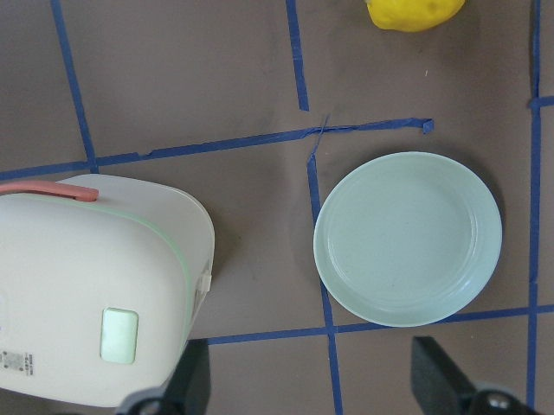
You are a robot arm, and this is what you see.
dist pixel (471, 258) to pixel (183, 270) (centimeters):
31.7
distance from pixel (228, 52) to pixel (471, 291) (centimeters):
37.2
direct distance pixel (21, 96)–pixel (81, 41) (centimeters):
9.4
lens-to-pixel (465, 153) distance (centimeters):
43.0
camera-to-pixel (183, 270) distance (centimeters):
31.4
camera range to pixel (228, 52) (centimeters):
41.6
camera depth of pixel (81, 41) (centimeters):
41.9
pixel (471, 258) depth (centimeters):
44.6
